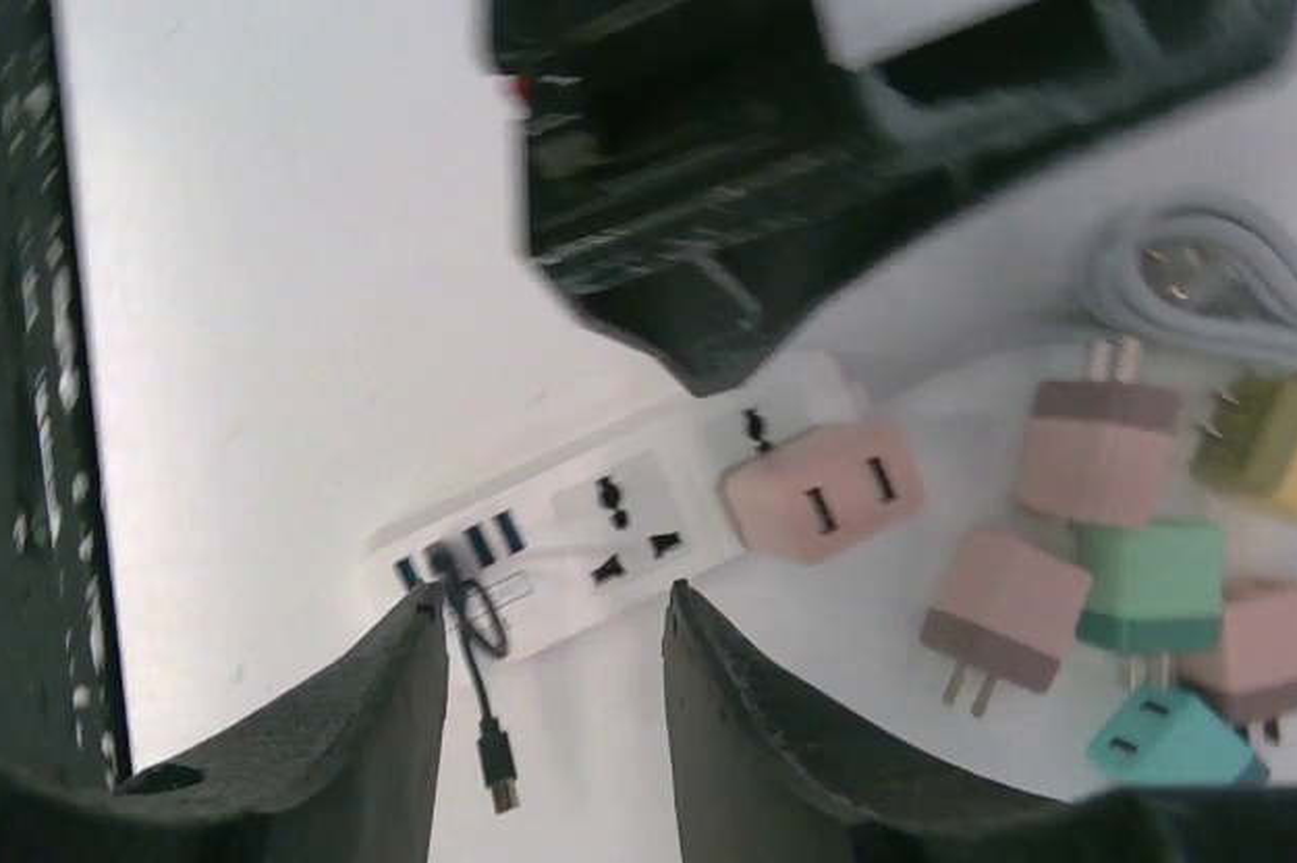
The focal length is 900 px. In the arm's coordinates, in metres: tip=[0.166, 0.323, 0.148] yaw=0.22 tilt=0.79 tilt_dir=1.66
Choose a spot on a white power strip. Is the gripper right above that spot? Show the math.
White power strip: at (598, 523)
Where the gripper would land: (508, 513)
Error right in the picture ≈ 0.027 m
Error up in the picture ≈ -0.003 m
Picture right, in the arm's axes = (cos(yaw), sin(yaw)) = (cos(0.22), sin(0.22)) = (0.976, 0.218)
Picture up, in the arm's axes = (-sin(yaw), cos(yaw)) = (-0.218, 0.976)
Move = error right × picture right + error up × picture up = 0.027 × (0.976, 0.218) + (-0.003) × (-0.218, 0.976) = (0.027, 0.003) m
Target = tip + move = (0.166, 0.323) + (0.027, 0.003) = (0.193, 0.326) m
Length of the move = √(0.027² + 0.003²) = 0.027 m
Lined up (within 0.02 m)? 0.027 ≥ 0.02, so no
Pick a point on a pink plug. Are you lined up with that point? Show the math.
Pink plug: at (1001, 623)
Where the gripper would land: (508, 513)
Error right in the picture ≈ 0.163 m
Error up in the picture ≈ -0.040 m
Picture right, in the arm's axes = (cos(yaw), sin(yaw)) = (cos(0.22), sin(0.22)) = (0.976, 0.218)
Picture up, in the arm's axes = (-sin(yaw), cos(yaw)) = (-0.218, 0.976)
Move = error right × picture right + error up × picture up = 0.163 × (0.976, 0.218) + (-0.040) × (-0.218, 0.976) = (0.168, -0.004) m
Target = tip + move = (0.166, 0.323) + (0.168, -0.004) = (0.334, 0.319) m
Length of the move = √(0.168² + (-0.004)²) = 0.168 m
Lined up (within 0.02 m)? 0.168 ≥ 0.02, so no
